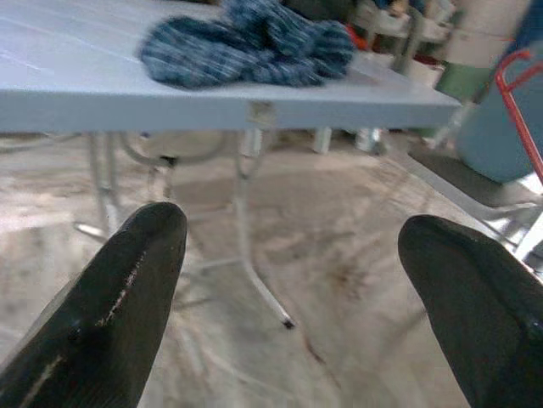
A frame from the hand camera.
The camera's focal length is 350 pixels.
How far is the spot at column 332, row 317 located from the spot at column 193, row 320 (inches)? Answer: 16.4 inches
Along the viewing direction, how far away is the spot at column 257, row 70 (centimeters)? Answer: 44.0 centimeters
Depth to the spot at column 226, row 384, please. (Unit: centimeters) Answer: 85.6 centimeters
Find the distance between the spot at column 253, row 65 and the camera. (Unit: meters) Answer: 0.433 meters
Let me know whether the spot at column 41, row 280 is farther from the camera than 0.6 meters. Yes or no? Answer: yes
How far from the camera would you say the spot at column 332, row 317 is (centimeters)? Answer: 106.3 centimeters
